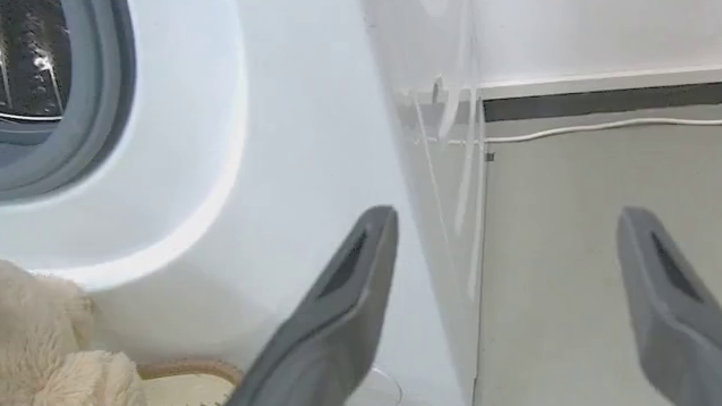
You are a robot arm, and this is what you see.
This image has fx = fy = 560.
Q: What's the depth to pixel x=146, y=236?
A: 44.2 centimeters
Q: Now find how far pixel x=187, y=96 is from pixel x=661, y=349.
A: 31.9 centimeters
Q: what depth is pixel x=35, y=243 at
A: 47.6 centimeters
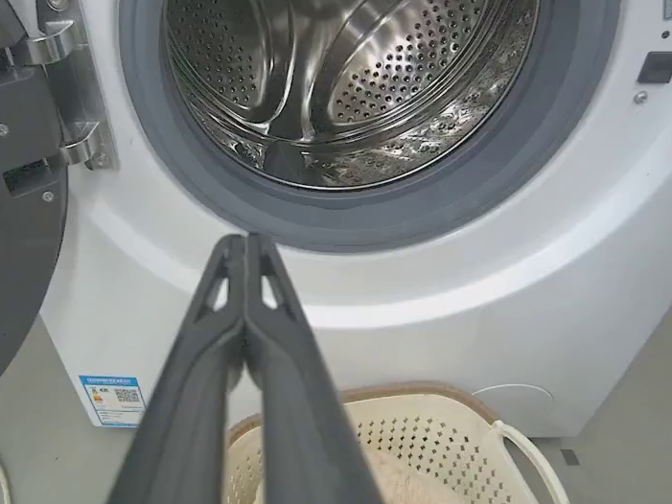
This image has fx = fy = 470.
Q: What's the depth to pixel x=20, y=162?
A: 27.5 centimeters
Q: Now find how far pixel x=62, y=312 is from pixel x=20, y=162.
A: 21.8 centimeters
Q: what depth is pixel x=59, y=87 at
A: 30.5 centimeters
